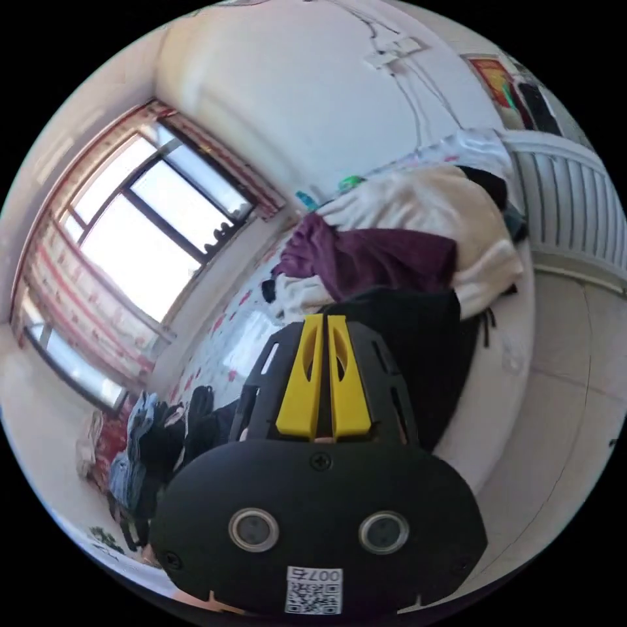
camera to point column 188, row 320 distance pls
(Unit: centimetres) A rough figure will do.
165
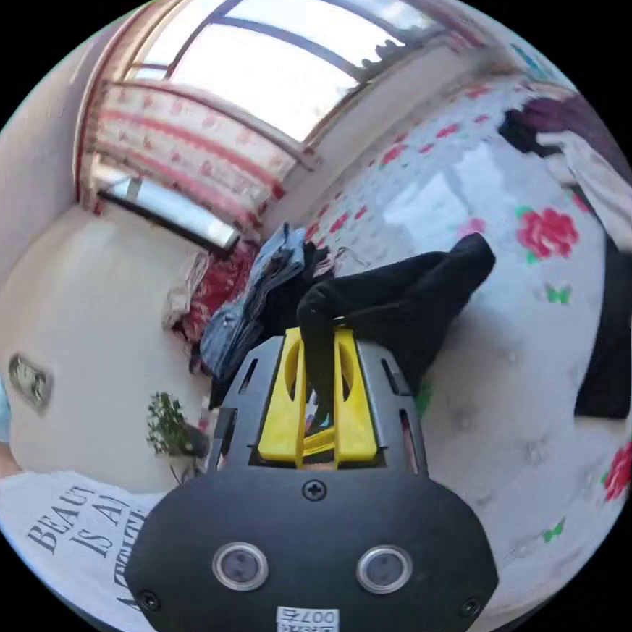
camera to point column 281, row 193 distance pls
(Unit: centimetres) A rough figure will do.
153
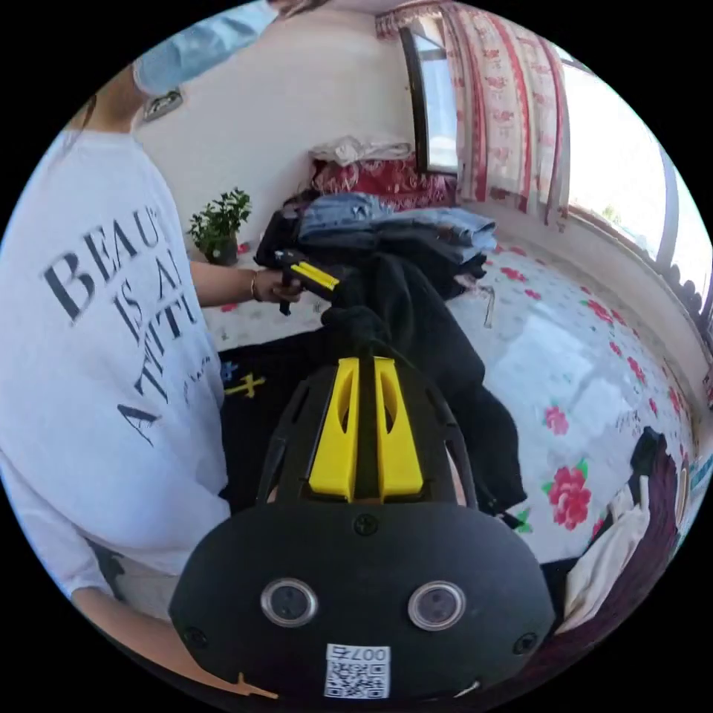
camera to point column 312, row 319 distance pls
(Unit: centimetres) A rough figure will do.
64
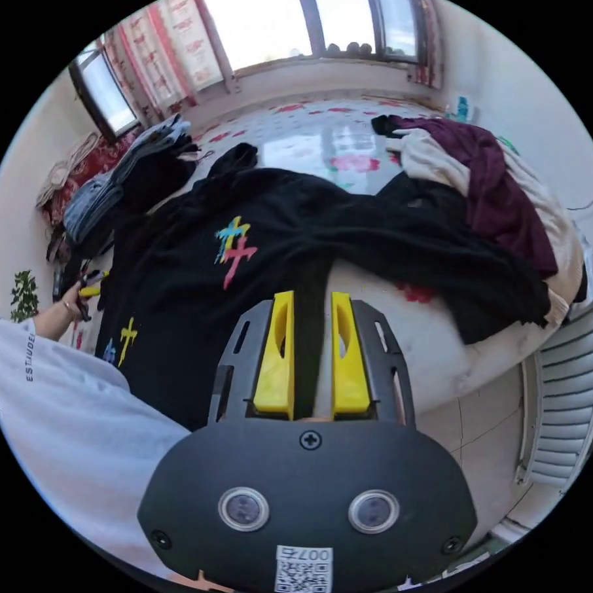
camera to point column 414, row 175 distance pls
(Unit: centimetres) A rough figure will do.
34
